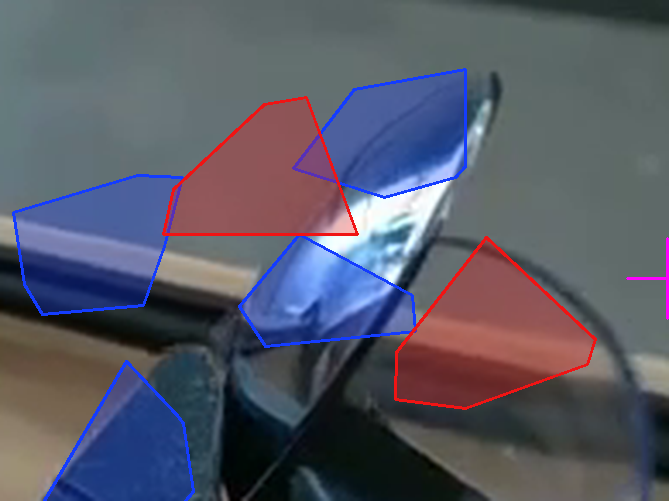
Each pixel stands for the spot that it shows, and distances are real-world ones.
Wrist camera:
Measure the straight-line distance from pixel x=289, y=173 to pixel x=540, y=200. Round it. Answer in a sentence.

Pixel x=289, y=173 and pixel x=540, y=200 sit about 33 centimeters from each other.

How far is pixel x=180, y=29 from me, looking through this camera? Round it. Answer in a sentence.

The distance between the lens and pixel x=180, y=29 is 172 centimeters.

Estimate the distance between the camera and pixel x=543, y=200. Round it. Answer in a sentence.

From the viewpoint of this photo, pixel x=543, y=200 is 151 centimeters away.

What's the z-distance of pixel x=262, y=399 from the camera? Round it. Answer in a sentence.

The estimated depth of pixel x=262, y=399 from the camera is 9 centimeters.

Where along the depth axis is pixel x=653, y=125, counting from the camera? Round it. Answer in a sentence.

In camera coordinates, pixel x=653, y=125 has a depth of 157 centimeters.

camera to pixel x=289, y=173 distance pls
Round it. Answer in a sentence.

From the viewpoint of this photo, pixel x=289, y=173 is 155 centimeters away.

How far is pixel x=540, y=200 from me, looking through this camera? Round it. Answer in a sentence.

As far as I can tell, pixel x=540, y=200 is 151 centimeters from the camera.

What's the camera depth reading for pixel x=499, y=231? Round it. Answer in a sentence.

Relative to the camera, pixel x=499, y=231 sits at a depth of 148 centimeters.

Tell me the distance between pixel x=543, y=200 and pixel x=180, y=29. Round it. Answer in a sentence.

Measured point to point, pixel x=543, y=200 and pixel x=180, y=29 are 62 centimeters apart.

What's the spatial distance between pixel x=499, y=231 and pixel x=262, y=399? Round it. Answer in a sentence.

In the real scene, pixel x=499, y=231 and pixel x=262, y=399 are separated by 140 centimeters, point to point.

